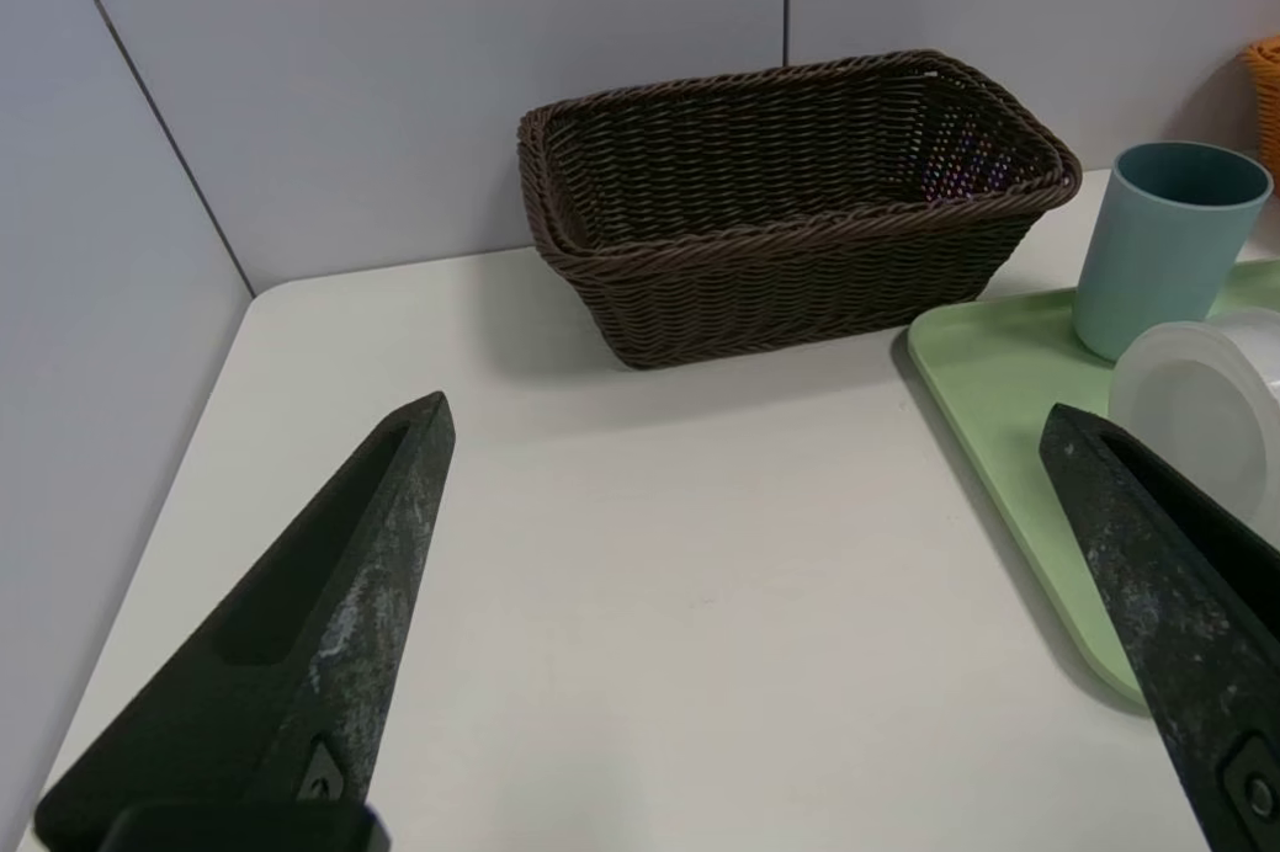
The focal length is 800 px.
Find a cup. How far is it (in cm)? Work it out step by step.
Position in the image: (1191, 170)
Edges: (1098, 217), (1222, 281)
Apparent size = √((1222 − 1098)² + (281 − 217)²) = 140 px
Real size ≈ 6.8 cm
Distance = focal length × real size / apparent size = 800 × 6.8 / 140 = 38.9 cm
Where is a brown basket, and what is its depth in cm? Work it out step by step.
Position in the image: (885, 217)
Edges: (535, 244), (1074, 159)
Apparent size = √((1074 − 535)² + (244 − 159)²) = 546 px
Real size ≈ 29.2 cm
Distance = focal length × real size / apparent size = 800 × 29.2 / 546 = 42.8 cm
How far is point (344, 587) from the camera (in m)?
0.08
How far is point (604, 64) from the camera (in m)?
0.51
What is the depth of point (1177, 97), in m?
0.59
